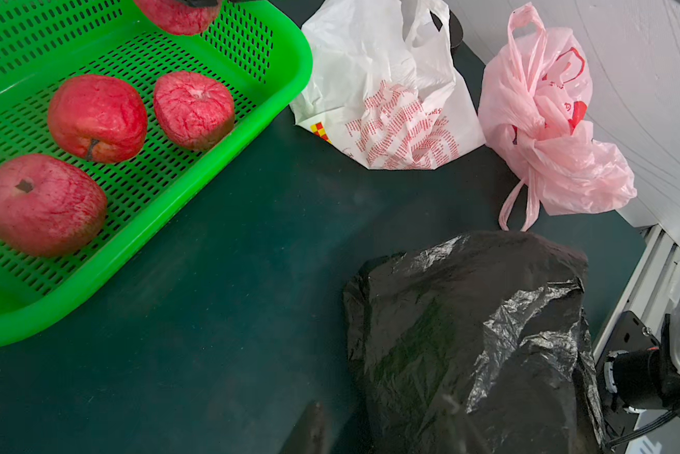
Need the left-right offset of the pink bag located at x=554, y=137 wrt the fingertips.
19.0cm to the right

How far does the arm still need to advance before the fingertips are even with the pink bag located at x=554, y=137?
32.7cm

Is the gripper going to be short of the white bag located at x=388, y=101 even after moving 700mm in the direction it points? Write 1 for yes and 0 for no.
0

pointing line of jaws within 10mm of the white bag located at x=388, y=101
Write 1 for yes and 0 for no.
0

